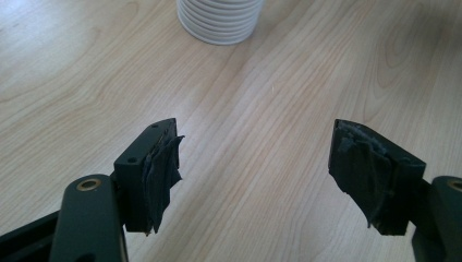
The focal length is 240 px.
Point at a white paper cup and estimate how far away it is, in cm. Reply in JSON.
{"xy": [220, 21], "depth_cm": 18.1}
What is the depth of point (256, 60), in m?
0.204
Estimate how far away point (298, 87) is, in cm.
20.1
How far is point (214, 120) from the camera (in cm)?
17.6
